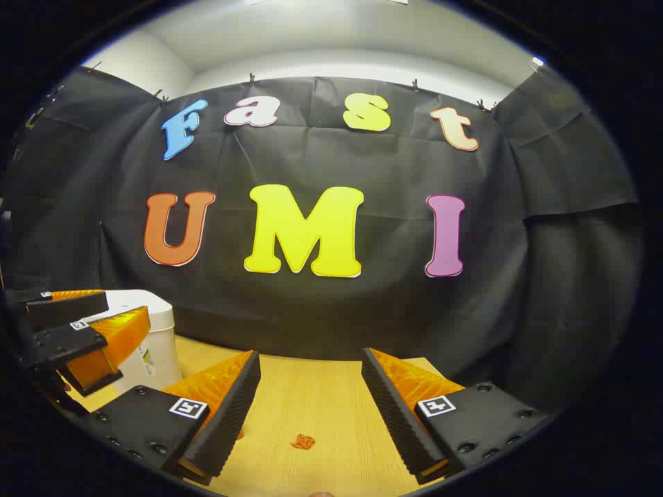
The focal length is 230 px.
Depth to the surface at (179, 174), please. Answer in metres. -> 0.704 m
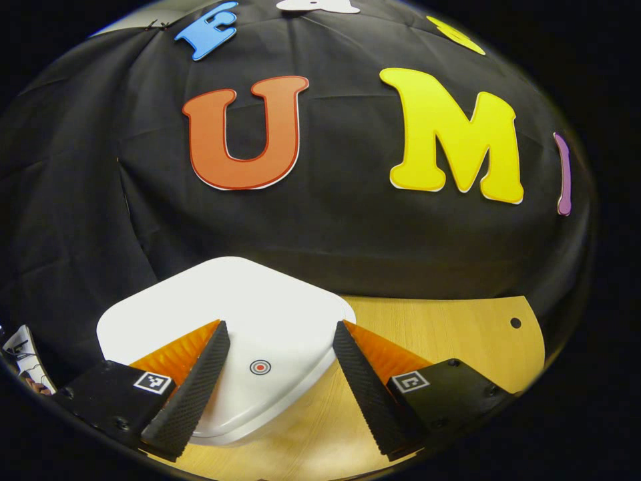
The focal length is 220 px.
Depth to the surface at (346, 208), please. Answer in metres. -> 0.418 m
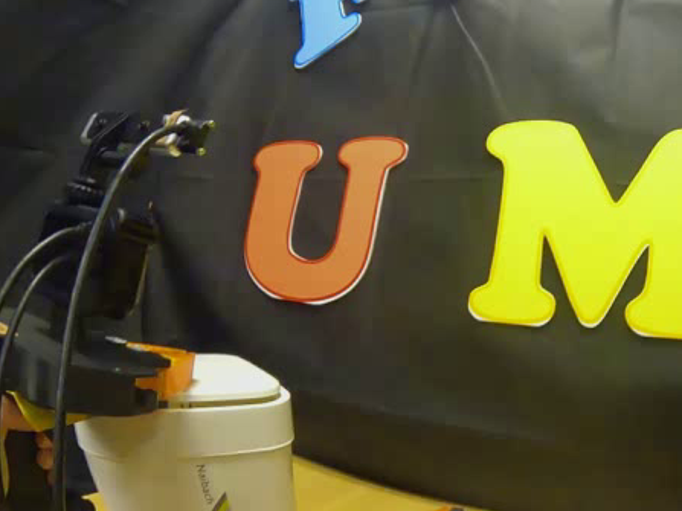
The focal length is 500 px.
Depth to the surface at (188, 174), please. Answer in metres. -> 1.122 m
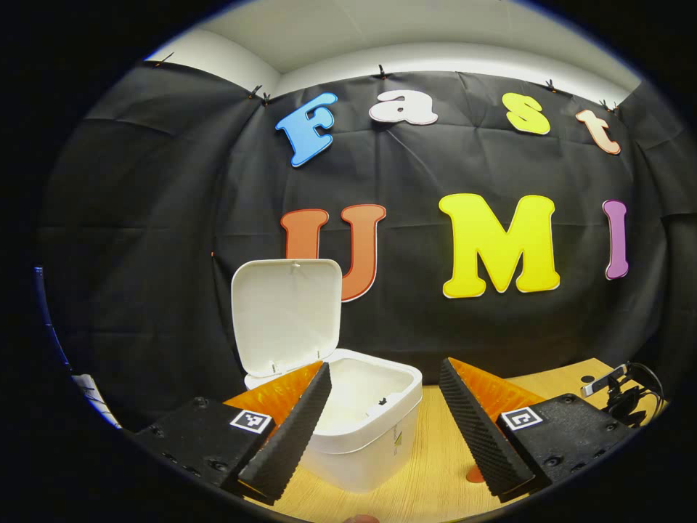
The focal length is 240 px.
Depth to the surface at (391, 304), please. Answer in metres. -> 0.585 m
